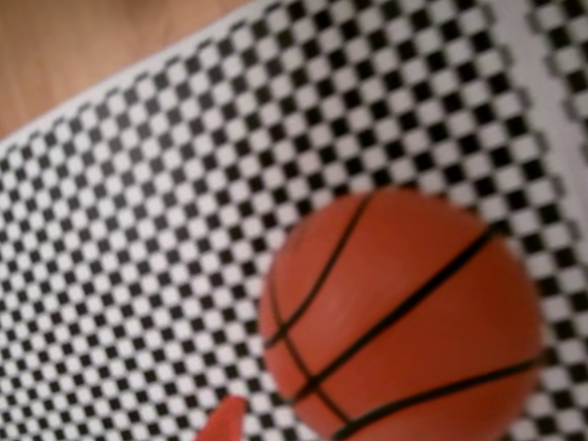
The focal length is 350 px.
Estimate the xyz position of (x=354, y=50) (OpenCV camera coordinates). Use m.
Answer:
(0.019, -0.053, 0.112)

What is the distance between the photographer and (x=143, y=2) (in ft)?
2.239

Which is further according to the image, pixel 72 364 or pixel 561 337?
pixel 72 364

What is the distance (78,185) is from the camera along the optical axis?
0.435 feet

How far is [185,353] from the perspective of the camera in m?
0.131

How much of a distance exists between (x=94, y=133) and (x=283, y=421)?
0.413 feet

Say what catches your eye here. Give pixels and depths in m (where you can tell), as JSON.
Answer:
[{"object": "checkered desk", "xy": [171, 240], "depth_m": 0.128}, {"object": "ball", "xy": [403, 324]}]

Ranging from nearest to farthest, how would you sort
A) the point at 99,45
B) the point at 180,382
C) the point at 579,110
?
the point at 579,110, the point at 180,382, the point at 99,45

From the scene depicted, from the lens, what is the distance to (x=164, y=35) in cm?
68.1

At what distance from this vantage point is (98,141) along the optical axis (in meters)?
0.130

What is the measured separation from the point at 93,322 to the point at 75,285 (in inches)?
0.64

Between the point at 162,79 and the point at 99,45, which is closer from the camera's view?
the point at 162,79

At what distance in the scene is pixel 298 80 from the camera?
0.116m

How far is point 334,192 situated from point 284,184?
1.7 cm

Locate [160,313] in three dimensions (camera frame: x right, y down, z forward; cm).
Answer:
(-5.0, 3.5, 13.1)

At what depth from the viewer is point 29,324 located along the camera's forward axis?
5.57 inches

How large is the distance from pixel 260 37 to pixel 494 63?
0.235 ft

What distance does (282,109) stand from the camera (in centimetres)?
11.7
